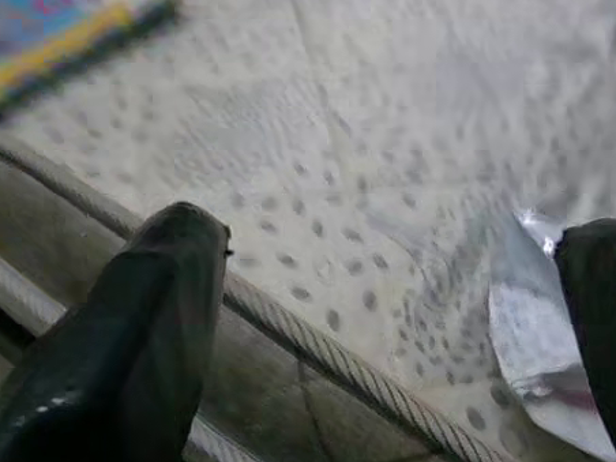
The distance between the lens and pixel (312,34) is 35.8 cm.
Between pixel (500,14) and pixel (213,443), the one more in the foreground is pixel (213,443).
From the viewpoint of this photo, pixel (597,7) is 38.8 cm away.
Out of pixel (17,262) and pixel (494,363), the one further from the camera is pixel (17,262).
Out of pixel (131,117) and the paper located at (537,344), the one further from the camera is pixel (131,117).
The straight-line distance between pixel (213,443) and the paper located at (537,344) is 14.6 cm.
